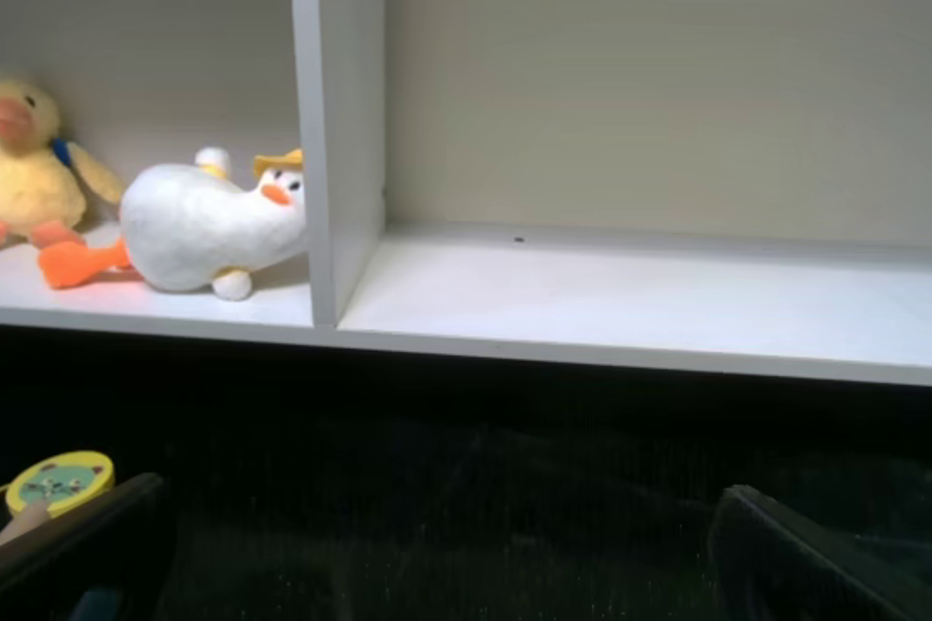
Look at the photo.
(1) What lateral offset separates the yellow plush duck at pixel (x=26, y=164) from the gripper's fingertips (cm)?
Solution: 29.1 left
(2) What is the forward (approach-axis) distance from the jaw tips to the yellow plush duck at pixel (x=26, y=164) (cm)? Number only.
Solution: 30.7
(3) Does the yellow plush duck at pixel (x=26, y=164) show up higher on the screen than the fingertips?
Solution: yes
